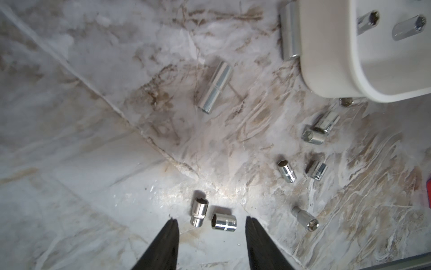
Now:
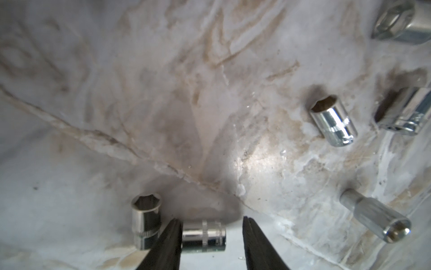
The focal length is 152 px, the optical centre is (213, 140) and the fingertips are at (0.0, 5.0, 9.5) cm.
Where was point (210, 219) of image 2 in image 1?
[228, 214]
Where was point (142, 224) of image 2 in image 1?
[201, 211]
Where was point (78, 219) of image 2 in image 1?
[159, 209]
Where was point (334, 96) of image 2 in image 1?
[286, 160]
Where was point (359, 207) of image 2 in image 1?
[298, 215]
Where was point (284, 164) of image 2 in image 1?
[265, 189]
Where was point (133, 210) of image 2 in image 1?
[197, 203]
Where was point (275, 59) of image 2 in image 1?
[264, 142]
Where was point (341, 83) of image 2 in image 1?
[290, 154]
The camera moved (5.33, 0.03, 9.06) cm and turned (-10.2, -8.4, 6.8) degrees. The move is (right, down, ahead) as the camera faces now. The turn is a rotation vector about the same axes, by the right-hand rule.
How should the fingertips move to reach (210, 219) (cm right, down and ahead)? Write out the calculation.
In image 1: (228, 214)
Lens distortion: small
Without the rotation = (228, 214) rotated by (10.2, 8.4, -6.8) degrees = (256, 181)
Parallax in x = 256 - 210 = 46 px
Pixels from centre = 256 - 213 = 43 px
Depth = (focal length * move right - pixels from centre * move ahead) / parallax = (152 * 5.33 - 43 * 9.06) / 46 = (810.16 - 389.58) / 46 = 420.58 / 46 = 9.1 cm
Right of the camera ~ -0.2 cm
Down from the camera ~ 4.5 cm
Offset = (right, down, depth) - fingertips = (-0.2, 4.5, 9.1) - (0.0, 5.0, 9.5) = (-0.2, -0.5, -0.4) cm
Between the fingers? yes
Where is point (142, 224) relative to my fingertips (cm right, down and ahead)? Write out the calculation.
In image 1: (201, 211)
Lens distortion: small
Without the rotation = (201, 211) rotated by (10.2, 8.4, -6.8) degrees = (230, 180)
Parallax in x = 230 - 142 = 88 px
Pixels from centre = 230 - 213 = 17 px
Depth = (focal length * move right - pixels from centre * move ahead) / parallax = (152 * 5.33 - 17 * 9.06) / 88 = (810.16 - 154.02) / 88 = 656.14 / 88 = 7.5 cm
Right of the camera ~ -3.5 cm
Down from the camera ~ 3.8 cm
Offset = (right, down, depth) - fingertips = (-3.5, 3.8, 7.5) - (0.0, 5.0, 9.5) = (-3.5, -1.2, -2.0) cm
Between the fingers? no
